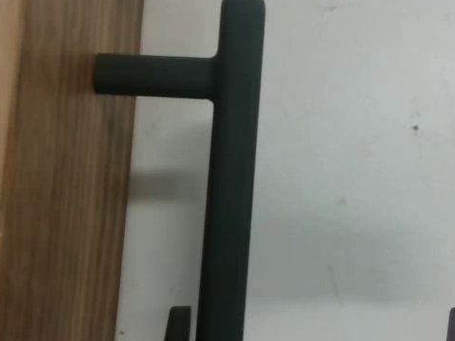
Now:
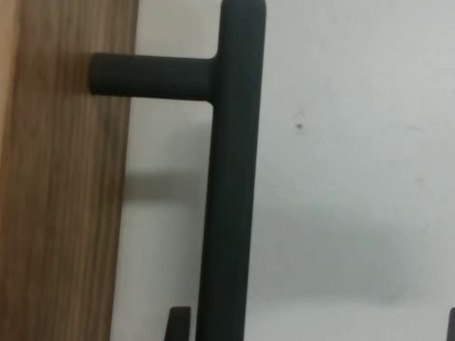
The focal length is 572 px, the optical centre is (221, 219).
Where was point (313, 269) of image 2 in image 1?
[433, 273]
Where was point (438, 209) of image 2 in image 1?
out of view
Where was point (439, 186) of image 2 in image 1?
out of view
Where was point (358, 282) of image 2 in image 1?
out of view
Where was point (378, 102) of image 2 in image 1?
out of view
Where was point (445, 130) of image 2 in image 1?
out of view
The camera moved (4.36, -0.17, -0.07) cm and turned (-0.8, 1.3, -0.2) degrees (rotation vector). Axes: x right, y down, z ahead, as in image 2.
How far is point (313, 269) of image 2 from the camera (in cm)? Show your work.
Same point in image 1: (433, 273)
Lens distortion: small
With the camera's turn undone = (433, 273) rotated by (0.8, -1.3, 0.2) degrees = (418, 265)
Shift in x = 418 - 313 = 105 px
Pixels from centre = 418 - 221 = 197 px
Depth = (focal length × move right - pixels from centre × move ahead) / shift = (572 × 4.36 - 197 × (-0.07)) / 105 = (2493.92 - (-13.79)) / 105 = 2507.71 / 105 = 23.9 cm
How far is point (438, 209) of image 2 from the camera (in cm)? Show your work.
Same point in image 1: out of view, so can't triangulate
Depth by eye ≈ 24.3 cm
